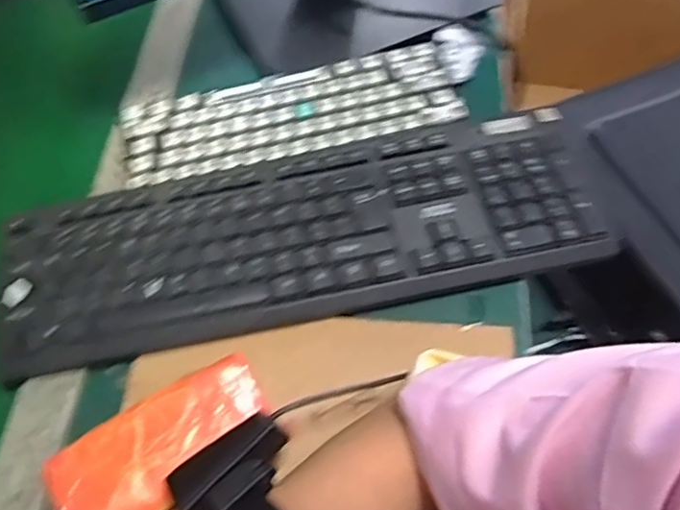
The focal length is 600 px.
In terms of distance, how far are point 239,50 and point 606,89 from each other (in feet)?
1.353

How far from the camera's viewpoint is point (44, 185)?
85.2 centimetres

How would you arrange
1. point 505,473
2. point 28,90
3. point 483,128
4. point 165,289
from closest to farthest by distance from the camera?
1. point 505,473
2. point 165,289
3. point 483,128
4. point 28,90

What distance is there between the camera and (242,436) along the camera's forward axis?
0.333 meters

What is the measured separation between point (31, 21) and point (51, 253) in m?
0.542

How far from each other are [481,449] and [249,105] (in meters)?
0.346

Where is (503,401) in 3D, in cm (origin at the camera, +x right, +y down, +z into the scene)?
(7.5, 6.8, 28.4)

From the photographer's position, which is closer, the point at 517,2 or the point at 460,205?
the point at 460,205

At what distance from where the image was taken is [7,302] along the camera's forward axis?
40.9 cm

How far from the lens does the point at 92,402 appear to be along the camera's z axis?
39.6cm

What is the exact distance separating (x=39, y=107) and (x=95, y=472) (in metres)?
0.664

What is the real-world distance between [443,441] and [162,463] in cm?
17.2

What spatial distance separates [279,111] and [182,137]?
85 millimetres

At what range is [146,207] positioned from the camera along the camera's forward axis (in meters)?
0.447

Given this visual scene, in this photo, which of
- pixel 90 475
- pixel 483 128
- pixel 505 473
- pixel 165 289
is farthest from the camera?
pixel 483 128

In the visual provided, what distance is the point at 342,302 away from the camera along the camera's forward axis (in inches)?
16.51

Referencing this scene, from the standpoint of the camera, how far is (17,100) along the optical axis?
32.19 inches

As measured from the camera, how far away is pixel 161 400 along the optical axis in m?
0.373

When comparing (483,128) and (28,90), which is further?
(28,90)

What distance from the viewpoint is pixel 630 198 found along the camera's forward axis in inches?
23.19

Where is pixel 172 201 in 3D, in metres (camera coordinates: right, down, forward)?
(-0.129, -0.041, 0.450)

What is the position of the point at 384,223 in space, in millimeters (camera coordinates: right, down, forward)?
(32, -23, 437)

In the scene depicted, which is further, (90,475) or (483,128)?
(483,128)
